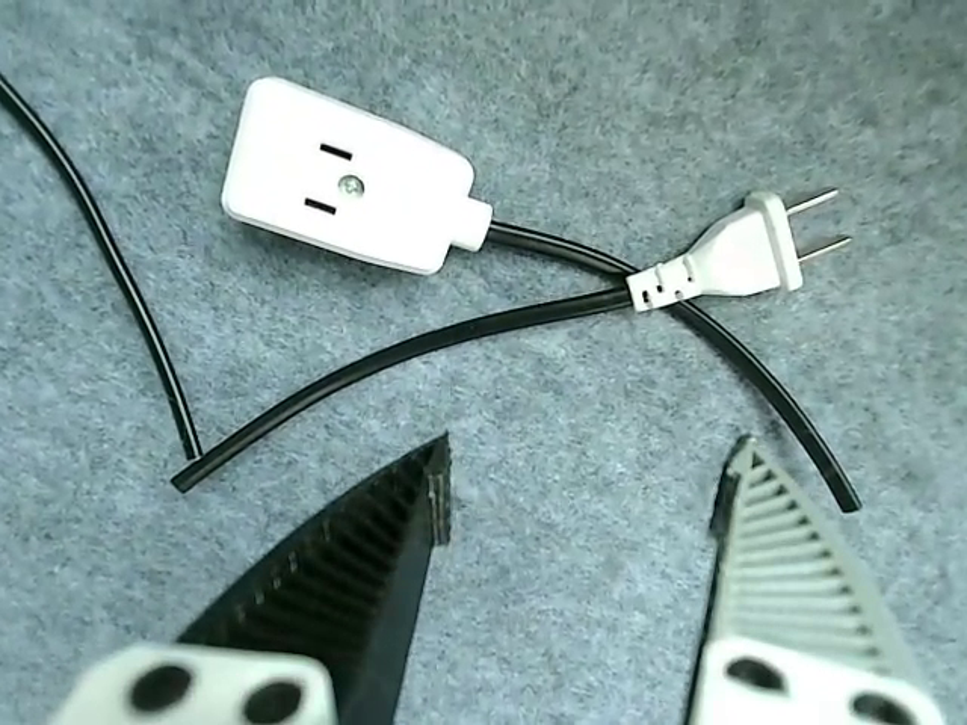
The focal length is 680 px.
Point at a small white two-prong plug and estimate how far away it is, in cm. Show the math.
Position in the image: (741, 256)
Endpoints: (731, 214), (742, 296)
Apparent span = √((742 − 731)² + (296 − 214)²) = 83 px
Physical span ≈ 2.0 cm
Distance = focal length × physical span ÷ apparent span = 680 × 2.0 ÷ 83 = 16.4 cm
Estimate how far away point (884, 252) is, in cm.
17.0
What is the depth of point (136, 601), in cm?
20.9
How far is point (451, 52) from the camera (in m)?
0.152
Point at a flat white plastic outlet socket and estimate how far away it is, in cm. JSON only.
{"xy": [348, 178], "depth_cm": 14.2}
